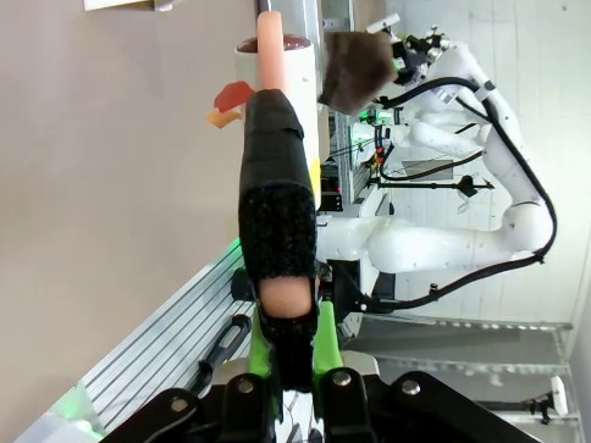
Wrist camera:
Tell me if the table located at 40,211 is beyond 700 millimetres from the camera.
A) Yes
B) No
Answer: B
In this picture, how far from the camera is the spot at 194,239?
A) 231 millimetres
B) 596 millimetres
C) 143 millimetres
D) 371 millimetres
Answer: B
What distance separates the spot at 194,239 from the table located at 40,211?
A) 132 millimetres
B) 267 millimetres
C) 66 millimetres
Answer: B
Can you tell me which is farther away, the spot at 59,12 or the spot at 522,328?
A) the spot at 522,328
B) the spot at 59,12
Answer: A
